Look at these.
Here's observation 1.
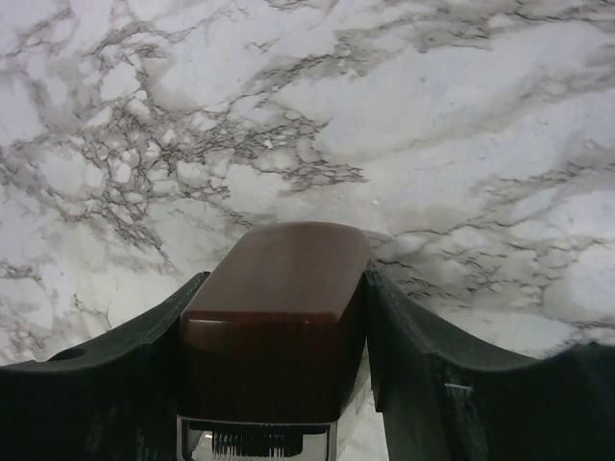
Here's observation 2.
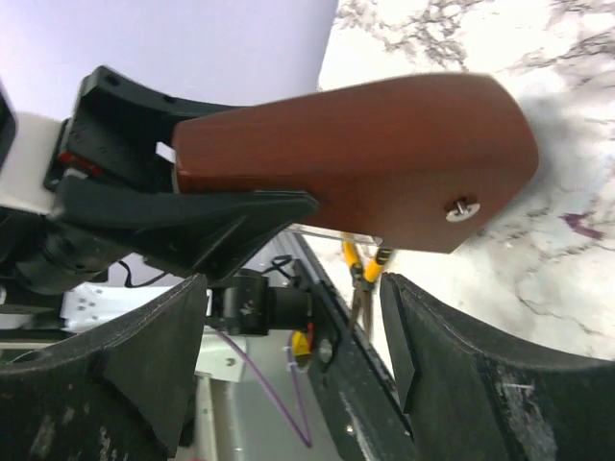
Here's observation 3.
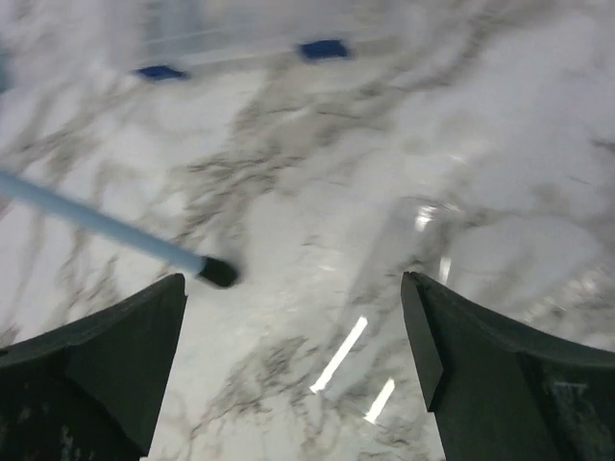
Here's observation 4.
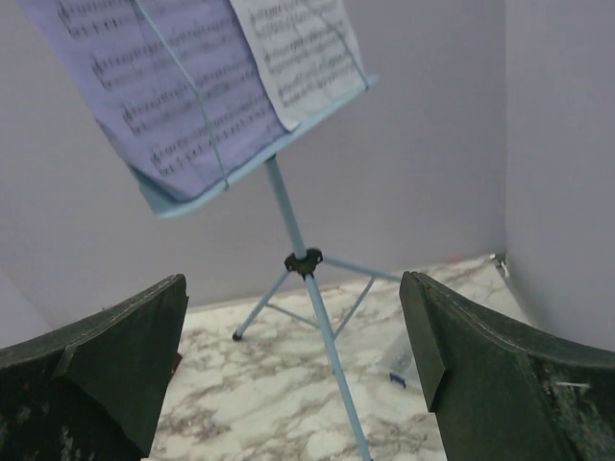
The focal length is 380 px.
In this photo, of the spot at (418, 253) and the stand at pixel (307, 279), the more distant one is the spot at (418, 253).
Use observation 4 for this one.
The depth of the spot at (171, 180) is 34 cm.
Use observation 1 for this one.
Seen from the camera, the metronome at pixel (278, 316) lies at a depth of 11 cm.
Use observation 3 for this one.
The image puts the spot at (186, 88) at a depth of 29 cm.
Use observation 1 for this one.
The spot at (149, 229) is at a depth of 37 cm.
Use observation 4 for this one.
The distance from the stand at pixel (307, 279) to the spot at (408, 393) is 26 cm.
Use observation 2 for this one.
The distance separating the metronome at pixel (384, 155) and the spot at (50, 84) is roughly 62 cm.
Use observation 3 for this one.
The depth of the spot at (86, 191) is 33 cm.
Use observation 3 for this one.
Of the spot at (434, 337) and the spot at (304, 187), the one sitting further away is the spot at (304, 187).
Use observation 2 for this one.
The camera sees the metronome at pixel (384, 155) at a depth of 20 cm.
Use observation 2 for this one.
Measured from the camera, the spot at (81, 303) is 48 cm away.
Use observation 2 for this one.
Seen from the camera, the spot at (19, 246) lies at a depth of 23 cm.
